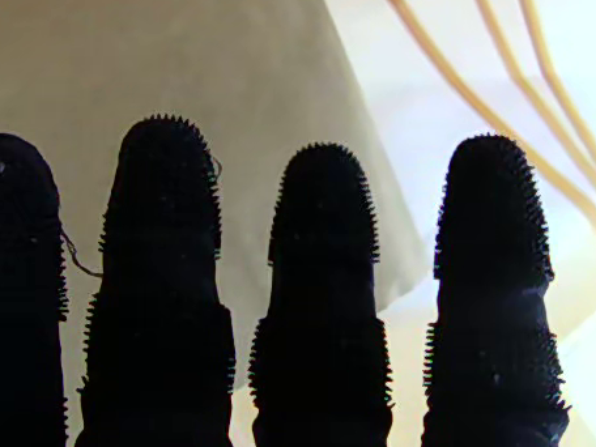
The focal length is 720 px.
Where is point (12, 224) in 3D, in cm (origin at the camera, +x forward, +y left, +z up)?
(9.2, 3.6, 0.0)

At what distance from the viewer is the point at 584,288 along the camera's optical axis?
1.713ft

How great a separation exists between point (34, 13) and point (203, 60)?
2.14 inches

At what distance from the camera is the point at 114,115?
22.8 centimetres

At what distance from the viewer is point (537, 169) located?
53.5cm

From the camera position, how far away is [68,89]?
0.224 meters

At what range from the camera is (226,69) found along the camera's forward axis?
241 millimetres

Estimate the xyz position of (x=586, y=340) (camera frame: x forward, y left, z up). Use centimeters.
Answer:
(51.5, -20.7, -8.4)

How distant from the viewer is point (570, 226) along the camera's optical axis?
52.8cm

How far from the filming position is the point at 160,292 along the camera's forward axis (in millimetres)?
97

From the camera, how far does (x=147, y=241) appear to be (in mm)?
99

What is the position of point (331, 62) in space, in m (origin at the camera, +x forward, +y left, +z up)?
(0.256, -0.012, 0.058)

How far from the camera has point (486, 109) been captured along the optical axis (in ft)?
1.789

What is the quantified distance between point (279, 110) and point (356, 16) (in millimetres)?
310
